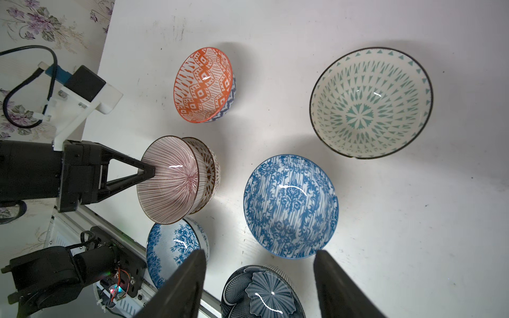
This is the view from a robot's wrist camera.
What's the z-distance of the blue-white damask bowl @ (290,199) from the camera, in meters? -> 0.264 meters from the camera.
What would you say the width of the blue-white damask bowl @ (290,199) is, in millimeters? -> 117 millimeters or so.
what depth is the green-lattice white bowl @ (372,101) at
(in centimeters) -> Around 23.6 centimeters.
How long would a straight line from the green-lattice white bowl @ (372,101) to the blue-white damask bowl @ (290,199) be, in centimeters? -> Around 16.6 centimeters, point to point.
